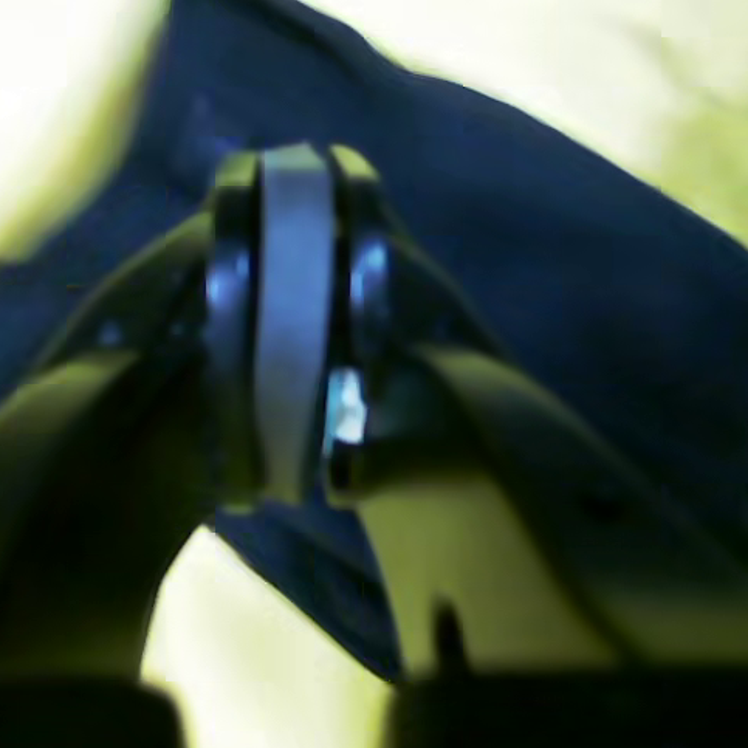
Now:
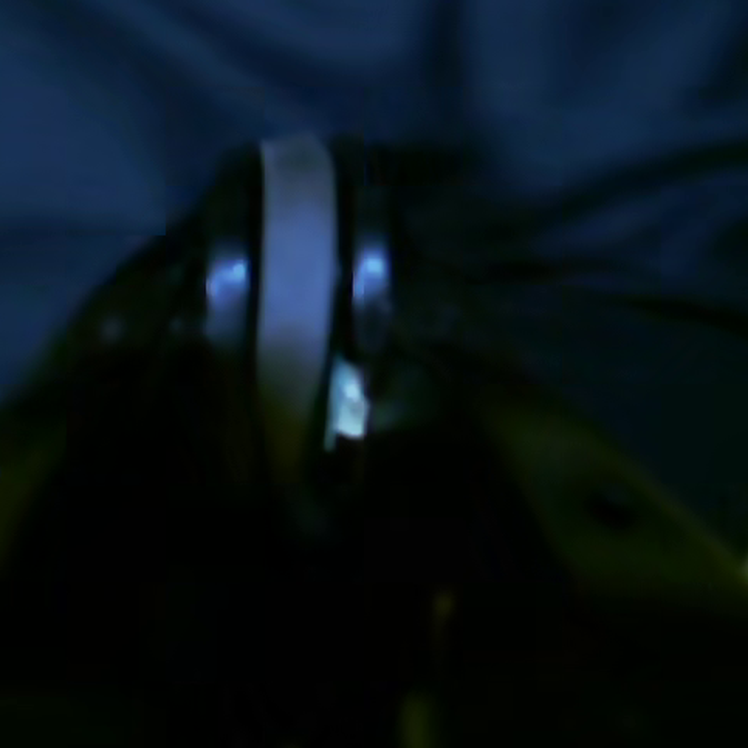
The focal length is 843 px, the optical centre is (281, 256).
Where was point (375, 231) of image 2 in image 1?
on the gripper
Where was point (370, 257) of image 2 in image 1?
on the gripper
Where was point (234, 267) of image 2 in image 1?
on the gripper
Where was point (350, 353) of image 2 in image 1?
on the gripper
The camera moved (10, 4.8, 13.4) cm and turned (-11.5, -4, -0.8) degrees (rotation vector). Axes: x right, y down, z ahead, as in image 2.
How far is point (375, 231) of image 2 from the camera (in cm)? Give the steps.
In image 1: it moves with the camera, so can't triangulate
Depth ≈ 9.8 cm
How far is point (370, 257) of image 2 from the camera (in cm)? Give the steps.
In image 1: it moves with the camera, so can't triangulate
Depth ≈ 9.6 cm
